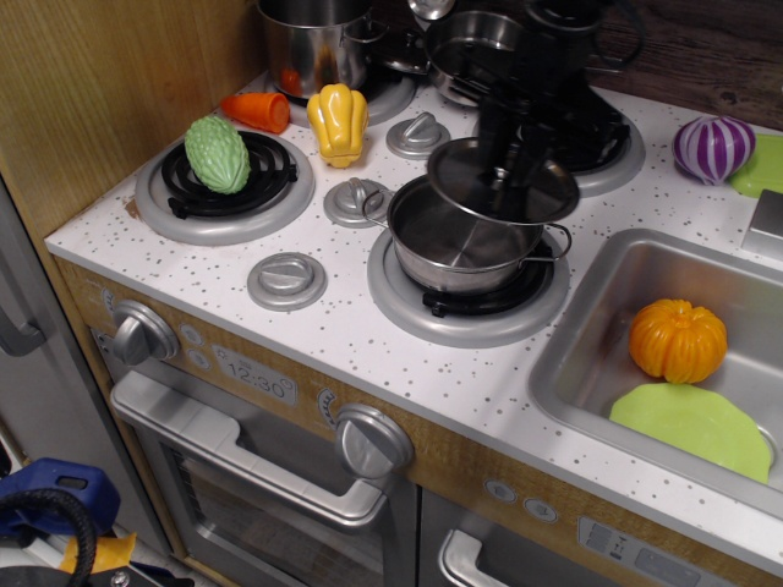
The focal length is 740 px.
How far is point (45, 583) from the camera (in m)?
0.266
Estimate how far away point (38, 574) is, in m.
0.268
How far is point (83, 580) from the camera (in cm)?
26.6
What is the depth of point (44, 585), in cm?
26.5
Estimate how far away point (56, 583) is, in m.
0.266
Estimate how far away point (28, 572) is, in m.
0.268
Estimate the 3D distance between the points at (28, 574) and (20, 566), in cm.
0.5
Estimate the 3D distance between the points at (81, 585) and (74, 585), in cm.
0.3
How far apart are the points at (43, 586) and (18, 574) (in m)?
0.011
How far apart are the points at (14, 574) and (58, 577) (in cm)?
1.6
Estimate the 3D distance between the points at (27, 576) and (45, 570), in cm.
0.6
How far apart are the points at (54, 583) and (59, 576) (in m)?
0.003
